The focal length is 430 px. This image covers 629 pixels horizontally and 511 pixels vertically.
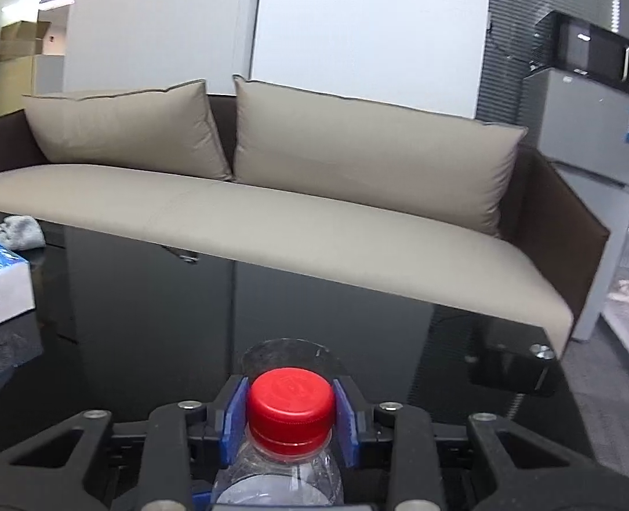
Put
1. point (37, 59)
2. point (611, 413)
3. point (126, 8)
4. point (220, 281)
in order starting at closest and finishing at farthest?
point (220, 281)
point (611, 413)
point (126, 8)
point (37, 59)

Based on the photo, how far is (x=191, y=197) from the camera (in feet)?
4.08

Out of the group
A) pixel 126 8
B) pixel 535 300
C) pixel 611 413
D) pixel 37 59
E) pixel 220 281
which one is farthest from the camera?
pixel 37 59

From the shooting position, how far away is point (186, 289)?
0.65 m

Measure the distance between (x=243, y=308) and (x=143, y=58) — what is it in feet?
5.71

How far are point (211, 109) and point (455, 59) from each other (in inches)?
38.97

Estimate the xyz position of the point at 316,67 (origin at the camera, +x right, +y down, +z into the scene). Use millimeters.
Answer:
(14, -799, 1705)

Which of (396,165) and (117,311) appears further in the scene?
(396,165)

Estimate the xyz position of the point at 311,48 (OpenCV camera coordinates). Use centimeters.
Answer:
(-0.4, -88.2, 168.0)

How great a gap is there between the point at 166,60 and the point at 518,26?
5.784 feet

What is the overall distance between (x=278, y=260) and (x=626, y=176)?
147.8 centimetres

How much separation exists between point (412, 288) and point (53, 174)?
1378mm

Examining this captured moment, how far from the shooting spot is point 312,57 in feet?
5.56

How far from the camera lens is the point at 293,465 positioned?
127 millimetres

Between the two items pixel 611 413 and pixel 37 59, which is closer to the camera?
pixel 611 413

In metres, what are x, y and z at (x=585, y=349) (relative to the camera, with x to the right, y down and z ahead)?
(1.200, 0.387, 1.593)

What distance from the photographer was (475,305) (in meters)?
0.88

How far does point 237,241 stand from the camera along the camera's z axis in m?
0.96

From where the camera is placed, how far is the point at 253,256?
36.48 inches

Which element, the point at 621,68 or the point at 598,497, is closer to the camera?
the point at 598,497

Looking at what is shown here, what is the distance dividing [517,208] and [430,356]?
3.860 ft

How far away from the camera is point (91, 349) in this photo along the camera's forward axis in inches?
18.35

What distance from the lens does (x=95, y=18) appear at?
5.800 feet
